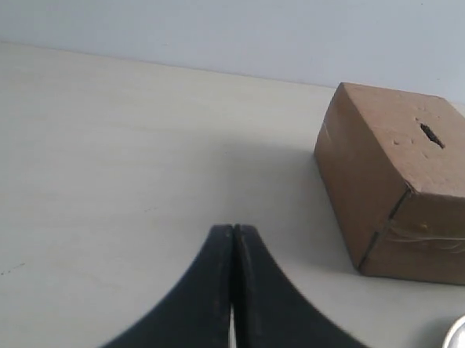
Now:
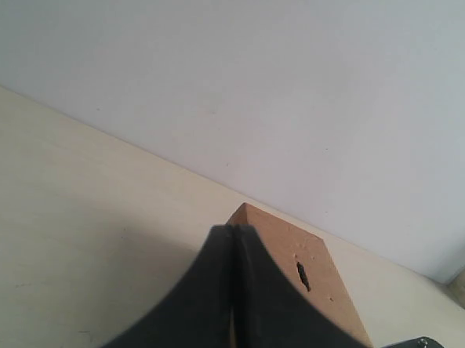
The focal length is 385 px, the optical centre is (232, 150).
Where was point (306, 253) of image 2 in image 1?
[429, 114]
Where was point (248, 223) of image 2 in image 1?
[351, 99]
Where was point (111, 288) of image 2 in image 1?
[230, 196]
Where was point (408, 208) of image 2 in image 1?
out of view
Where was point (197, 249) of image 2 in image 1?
[303, 148]
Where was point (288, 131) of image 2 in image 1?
out of view
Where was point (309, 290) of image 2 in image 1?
[443, 147]
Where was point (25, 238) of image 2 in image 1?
[138, 171]
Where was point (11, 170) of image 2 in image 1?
[107, 118]
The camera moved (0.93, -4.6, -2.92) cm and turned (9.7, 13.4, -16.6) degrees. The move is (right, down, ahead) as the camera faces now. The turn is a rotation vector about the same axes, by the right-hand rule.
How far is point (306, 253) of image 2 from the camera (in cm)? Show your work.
In image 1: (429, 114)
Lens distortion: small
Corrected for the turn = (429, 114) rotated by (-9.7, -13.4, 16.6) degrees = (321, 220)
Parallax in y = 220 - 253 = -33 px
Pixels from centre = 220 - 150 = 70 px
Depth = (focal length * move down - pixels from centre * move ahead) / parallax = (385 * (-4.6) - 70 * (-2.92)) / (-33) = (-1771 - (-204.4)) / (-33) = -1566.6 / (-33) = 47.5 cm
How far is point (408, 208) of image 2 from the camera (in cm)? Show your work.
In image 1: out of view, so can't triangulate
Depth ~ 83.1 cm
